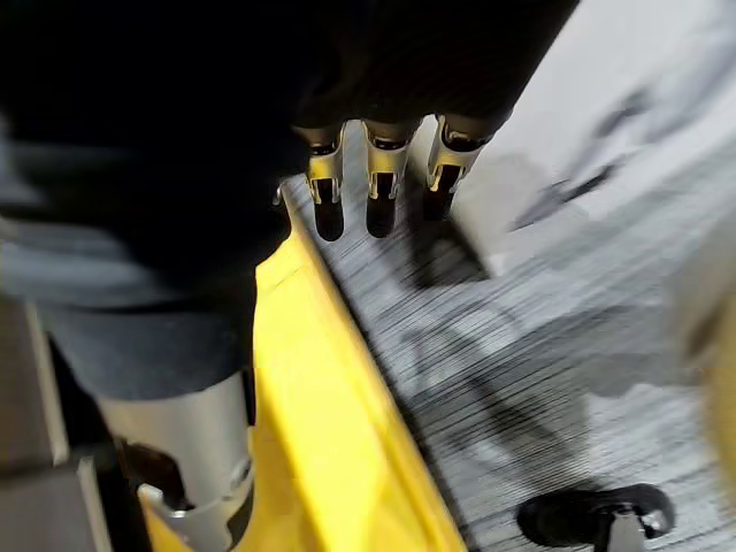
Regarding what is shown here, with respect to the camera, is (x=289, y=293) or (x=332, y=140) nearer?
(x=332, y=140)

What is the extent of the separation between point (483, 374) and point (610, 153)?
1.109 ft

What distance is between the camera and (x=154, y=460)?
0.070m

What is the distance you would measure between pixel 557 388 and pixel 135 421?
0.548m

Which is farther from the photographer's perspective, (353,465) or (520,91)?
(353,465)

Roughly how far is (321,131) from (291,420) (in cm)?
42.0

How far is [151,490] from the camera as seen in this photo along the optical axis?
73 millimetres

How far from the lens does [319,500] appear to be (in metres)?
0.415

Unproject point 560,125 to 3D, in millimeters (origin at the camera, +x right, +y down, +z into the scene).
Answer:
(152, -125, 260)

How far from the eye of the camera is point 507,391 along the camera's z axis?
52.2cm

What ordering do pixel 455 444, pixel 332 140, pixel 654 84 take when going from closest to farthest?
pixel 332 140, pixel 654 84, pixel 455 444

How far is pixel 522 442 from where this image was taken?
50.8 cm

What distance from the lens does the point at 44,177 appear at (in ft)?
0.143

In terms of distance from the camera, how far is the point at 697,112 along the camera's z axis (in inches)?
13.31

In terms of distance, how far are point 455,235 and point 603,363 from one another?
0.905 ft

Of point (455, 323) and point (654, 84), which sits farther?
point (455, 323)

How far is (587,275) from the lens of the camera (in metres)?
0.481

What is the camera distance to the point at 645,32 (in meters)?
0.209

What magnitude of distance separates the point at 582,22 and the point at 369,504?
455 mm

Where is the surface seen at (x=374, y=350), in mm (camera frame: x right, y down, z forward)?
(27, 105, 620)

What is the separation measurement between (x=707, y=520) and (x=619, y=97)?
509mm

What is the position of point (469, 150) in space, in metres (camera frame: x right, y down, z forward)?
(0.036, -0.047, 0.114)

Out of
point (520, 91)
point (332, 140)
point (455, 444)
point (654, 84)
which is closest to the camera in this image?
point (520, 91)
